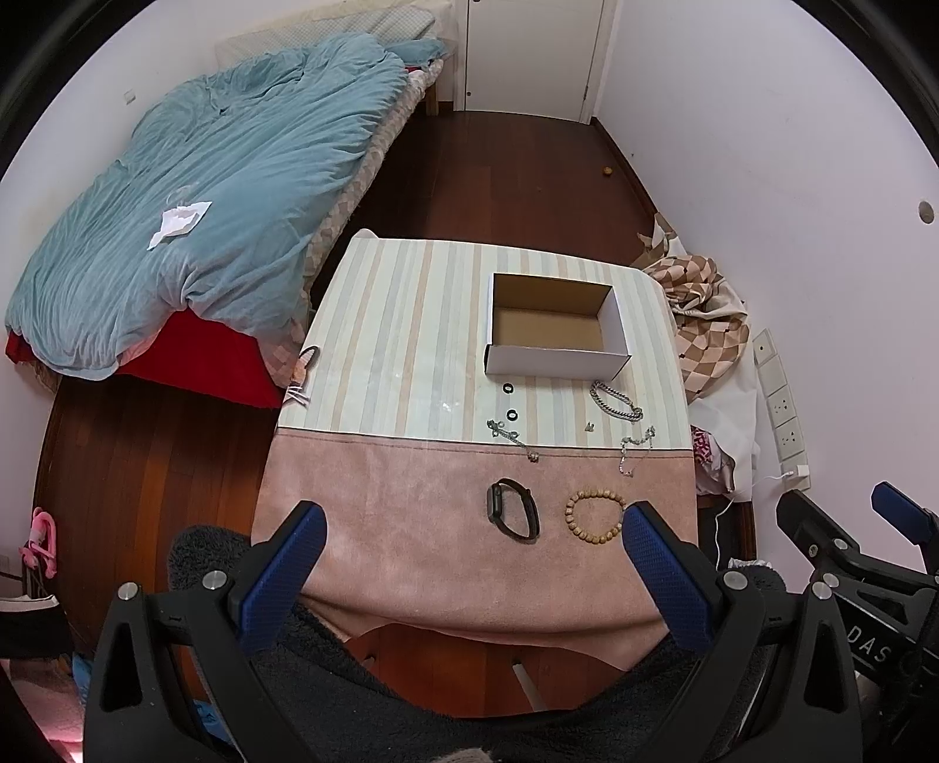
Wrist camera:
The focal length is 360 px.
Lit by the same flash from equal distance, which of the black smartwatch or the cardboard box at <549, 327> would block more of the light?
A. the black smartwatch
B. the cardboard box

B

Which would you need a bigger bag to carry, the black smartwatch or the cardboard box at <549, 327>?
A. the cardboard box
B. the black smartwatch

A

